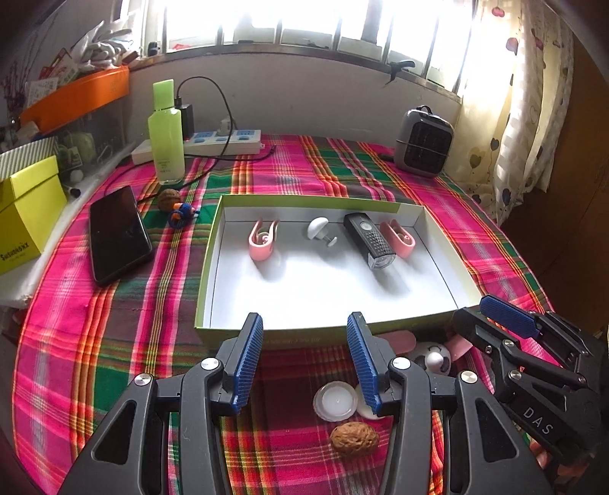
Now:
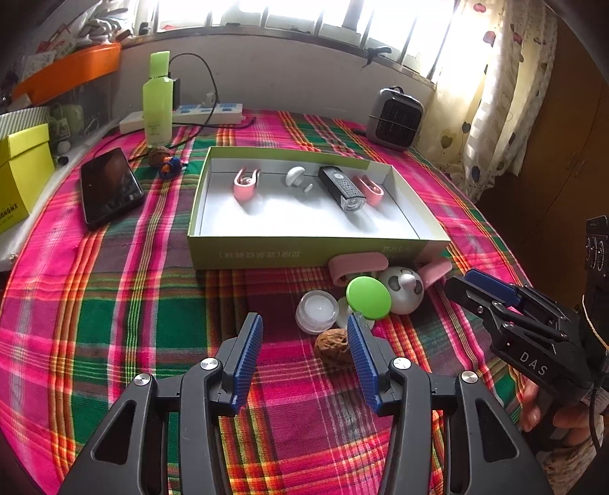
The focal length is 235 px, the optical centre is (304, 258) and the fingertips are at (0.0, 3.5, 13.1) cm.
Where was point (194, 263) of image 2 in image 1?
[205, 344]
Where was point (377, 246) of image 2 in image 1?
[406, 324]
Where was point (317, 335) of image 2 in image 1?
[334, 425]
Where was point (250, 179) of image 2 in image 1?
[266, 236]
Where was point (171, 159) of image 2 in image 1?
[181, 207]
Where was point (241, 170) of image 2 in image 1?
[257, 222]
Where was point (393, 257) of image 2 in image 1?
[422, 330]
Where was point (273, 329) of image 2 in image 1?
[289, 413]
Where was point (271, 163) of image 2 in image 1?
[291, 211]
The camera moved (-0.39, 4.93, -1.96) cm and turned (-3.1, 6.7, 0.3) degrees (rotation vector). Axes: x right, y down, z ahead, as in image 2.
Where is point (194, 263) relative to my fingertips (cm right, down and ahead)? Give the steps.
In image 1: (205, 344)
Lens distortion: too large to triangulate
Depth by eye ~ 15.9 cm
Right of the camera ~ -8.1 cm
Down from the camera ~ 0.3 cm
From the fingertips = (right, down, depth) - fingertips = (-8.1, 0.3, 15.9) - (0.0, 3.5, 13.1) = (-8.1, -3.2, 2.8) cm
Would the fingertips close on that exact spot? no
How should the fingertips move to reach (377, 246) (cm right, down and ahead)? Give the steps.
In image 1: (406, 324)
Lens distortion: too large to triangulate
Depth by eye ~ 18.5 cm
Right of the camera ~ 6.0 cm
Down from the camera ~ -1.0 cm
From the fingertips = (right, down, depth) - fingertips = (6.0, -1.0, 18.5) - (0.0, 3.5, 13.1) = (6.0, -4.5, 5.4) cm
Would the fingertips close on that exact spot? no
